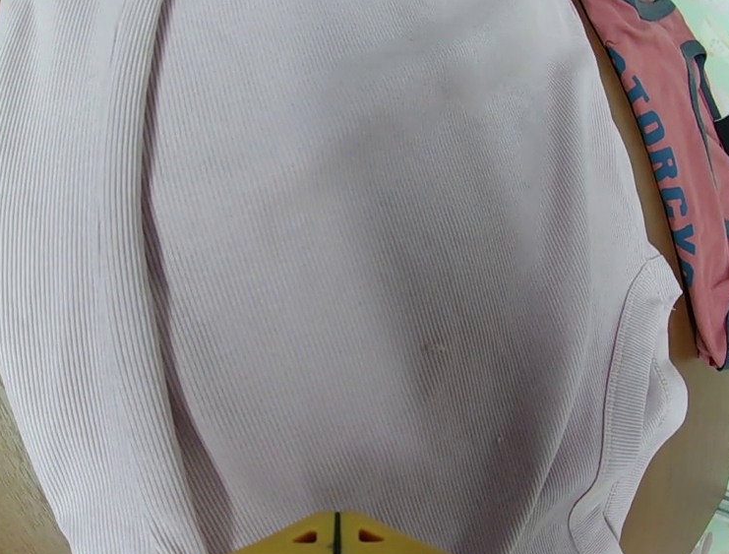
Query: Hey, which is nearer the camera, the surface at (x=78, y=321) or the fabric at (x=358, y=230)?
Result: the surface at (x=78, y=321)
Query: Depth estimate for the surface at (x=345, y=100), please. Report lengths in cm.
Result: 12.8 centimeters
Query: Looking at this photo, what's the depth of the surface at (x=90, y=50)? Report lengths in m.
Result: 0.095 meters
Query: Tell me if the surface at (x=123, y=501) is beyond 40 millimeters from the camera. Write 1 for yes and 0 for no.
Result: 1
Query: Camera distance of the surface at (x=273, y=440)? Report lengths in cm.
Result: 11.8 centimeters
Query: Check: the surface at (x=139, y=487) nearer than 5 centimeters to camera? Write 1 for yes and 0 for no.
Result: 0
